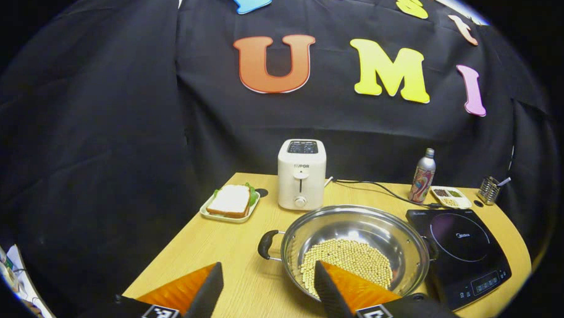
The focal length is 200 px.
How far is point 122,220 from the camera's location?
49.0 cm

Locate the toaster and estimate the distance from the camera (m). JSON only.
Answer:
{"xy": [301, 173], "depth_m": 0.445}

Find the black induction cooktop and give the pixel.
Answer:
(463, 250)

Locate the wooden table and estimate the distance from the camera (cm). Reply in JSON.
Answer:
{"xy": [225, 253], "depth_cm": 33.5}

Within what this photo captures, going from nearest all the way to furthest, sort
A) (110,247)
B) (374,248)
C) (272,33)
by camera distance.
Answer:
(374,248) → (110,247) → (272,33)

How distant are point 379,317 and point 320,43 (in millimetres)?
830

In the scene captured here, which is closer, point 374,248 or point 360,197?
point 374,248

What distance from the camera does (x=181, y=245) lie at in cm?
34.6

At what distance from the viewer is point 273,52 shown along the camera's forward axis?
657 millimetres

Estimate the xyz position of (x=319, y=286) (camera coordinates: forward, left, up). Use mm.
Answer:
(111, -28, -101)

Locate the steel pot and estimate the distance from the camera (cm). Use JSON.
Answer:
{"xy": [355, 253], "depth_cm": 32.7}

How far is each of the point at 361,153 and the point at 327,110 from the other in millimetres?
225

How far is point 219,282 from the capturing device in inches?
4.33

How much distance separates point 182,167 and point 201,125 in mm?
202

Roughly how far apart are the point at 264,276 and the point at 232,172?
0.572 meters

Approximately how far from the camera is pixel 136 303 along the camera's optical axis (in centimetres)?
5.0

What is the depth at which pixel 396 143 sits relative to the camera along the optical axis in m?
0.697

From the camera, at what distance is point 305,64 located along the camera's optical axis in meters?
0.659

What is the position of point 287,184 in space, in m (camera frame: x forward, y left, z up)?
(0.462, -0.013, -0.068)

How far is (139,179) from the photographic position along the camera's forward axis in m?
0.555

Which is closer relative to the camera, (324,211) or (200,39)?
(324,211)
